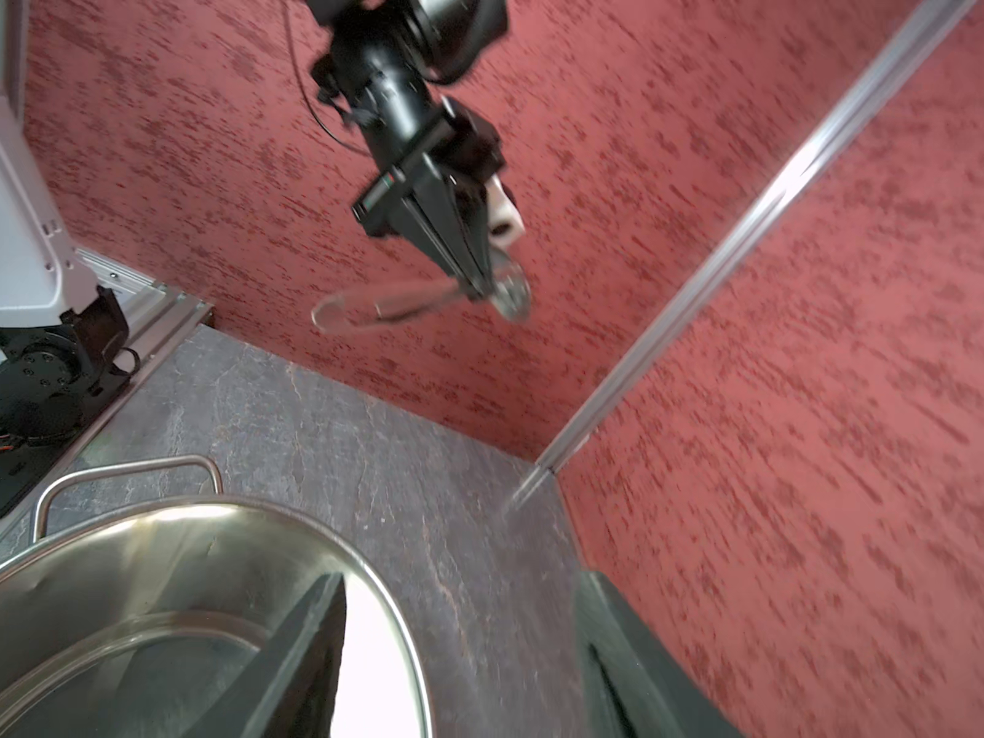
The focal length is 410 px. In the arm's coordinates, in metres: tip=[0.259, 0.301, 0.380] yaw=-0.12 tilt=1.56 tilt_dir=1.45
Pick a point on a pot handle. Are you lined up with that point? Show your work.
Pot handle: pixel (131, 467)
Going straight down, the gripper lands: below the picture
Gap right in the picture ≈ -0.135 m
Gap up in the picture ≈ 0.143 m
Picture right, in the arm's axes = (cos(yaw), sin(yaw)) = (cos(-0.12), sin(-0.12)) = (0.993, -0.120)
Picture up, in the arm's axes = (-sin(yaw), cos(yaw)) = (0.120, 0.993)
Move = gap right × picture right + gap up × picture up = -0.135 × (0.993, -0.120) + 0.143 × (0.120, 0.993) = (-0.117, 0.158) m
New position = tip + move = (0.259, 0.301) + (-0.117, 0.158) = (0.142, 0.459) m
Distance to move = √((-0.117)² + 0.158²) = 0.197 m
Lined up (within 0.02 m)? 0.197 ≥ 0.02, so no
